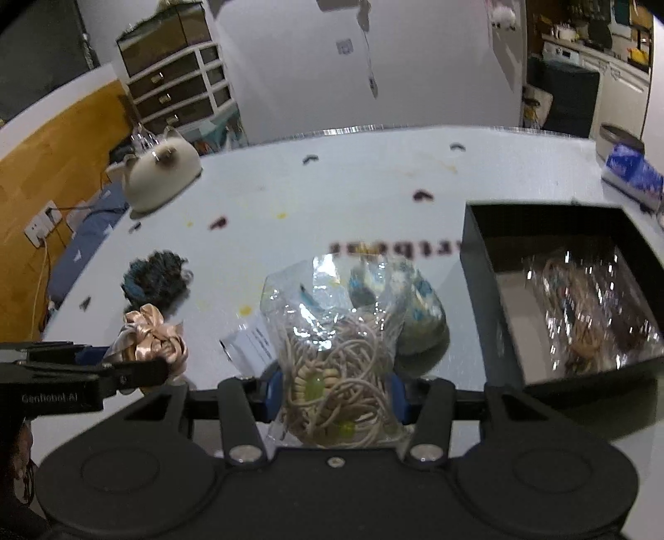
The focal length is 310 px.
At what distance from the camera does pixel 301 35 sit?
0.86 m

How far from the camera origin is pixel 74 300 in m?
0.40

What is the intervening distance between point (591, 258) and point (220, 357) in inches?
16.21

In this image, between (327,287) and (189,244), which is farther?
(189,244)

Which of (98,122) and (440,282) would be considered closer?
(440,282)

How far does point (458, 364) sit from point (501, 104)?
3.924 feet

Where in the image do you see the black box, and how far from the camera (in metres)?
[482,266], 0.231 metres

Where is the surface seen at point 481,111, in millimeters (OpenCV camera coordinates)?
(568, -705, 986)

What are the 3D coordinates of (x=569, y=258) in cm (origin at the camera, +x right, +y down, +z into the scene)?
(24.6, -3.2, 26.1)

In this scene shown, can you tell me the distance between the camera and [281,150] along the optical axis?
1.889ft

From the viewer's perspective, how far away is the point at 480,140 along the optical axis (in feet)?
1.59

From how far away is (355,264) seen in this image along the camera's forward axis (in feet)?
0.50

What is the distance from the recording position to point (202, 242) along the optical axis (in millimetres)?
416

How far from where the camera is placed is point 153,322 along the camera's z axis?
201 millimetres

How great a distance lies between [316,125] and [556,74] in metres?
1.07

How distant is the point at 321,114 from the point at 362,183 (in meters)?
0.88

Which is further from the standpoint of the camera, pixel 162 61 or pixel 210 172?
pixel 162 61

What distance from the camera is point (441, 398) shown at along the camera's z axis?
79 mm
